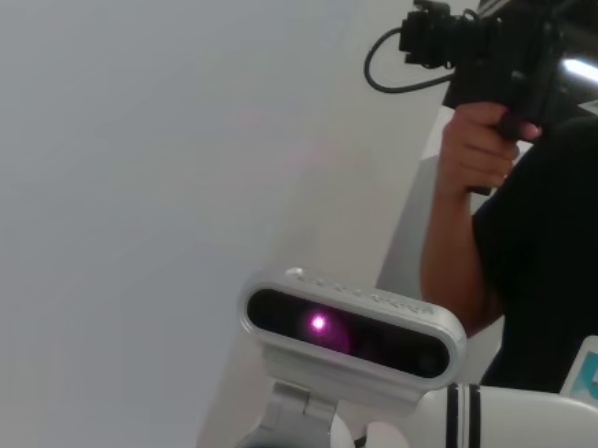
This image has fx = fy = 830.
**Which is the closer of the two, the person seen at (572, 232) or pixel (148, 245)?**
pixel (148, 245)

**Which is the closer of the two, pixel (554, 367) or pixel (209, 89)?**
pixel (209, 89)

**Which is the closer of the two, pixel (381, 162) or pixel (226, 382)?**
pixel (226, 382)

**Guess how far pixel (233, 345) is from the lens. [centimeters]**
roughly 69.4 cm

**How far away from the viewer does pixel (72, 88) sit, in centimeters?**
roughly 67.7 cm

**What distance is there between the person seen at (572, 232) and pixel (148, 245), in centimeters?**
roughly 43.5 cm

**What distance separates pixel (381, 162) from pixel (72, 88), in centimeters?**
roughly 95.5 cm

